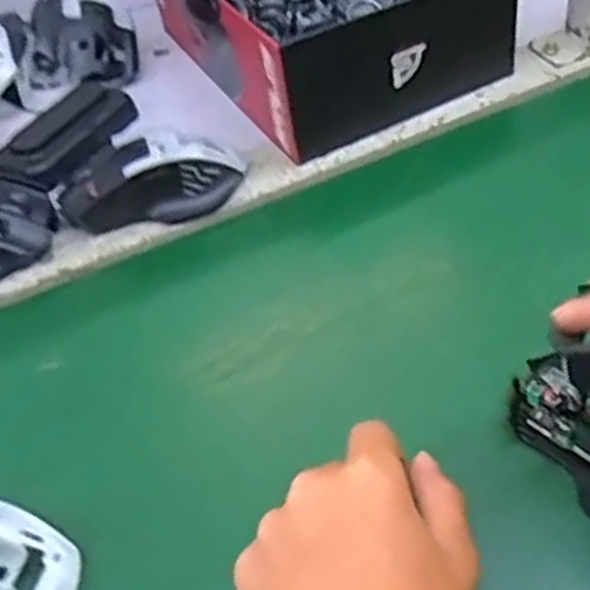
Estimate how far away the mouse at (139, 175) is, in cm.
52.8
